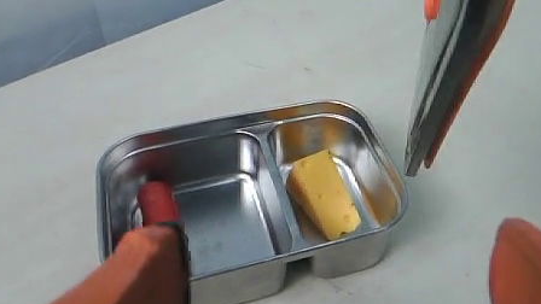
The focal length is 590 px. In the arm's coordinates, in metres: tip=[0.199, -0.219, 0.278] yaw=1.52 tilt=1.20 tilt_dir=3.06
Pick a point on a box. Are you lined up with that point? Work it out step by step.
Box: at (251, 279)
Going straight down, the gripper lands: below the picture
Error right in the picture ~ -0.034 m
Error up in the picture ~ 0.155 m
Picture right, in the arm's axes = (cos(yaw), sin(yaw)) = (cos(1.52), sin(1.52)) = (0.051, 0.999)
Picture up, in the arm's axes = (-sin(yaw), cos(yaw)) = (-0.999, 0.051)
Move = error right * picture right + error up * picture up = -0.034 * (0.051, 0.999) + 0.155 * (-0.999, 0.051) = (-0.157, -0.026) m
New position = tip + move = (0.199, -0.219) + (-0.157, -0.026) = (0.042, -0.245) m
Distance to move = sqrt((-0.157)**2 + (-0.026)**2) = 0.159 m
Lined up (within 0.02 m)? 0.159 >= 0.02, so no
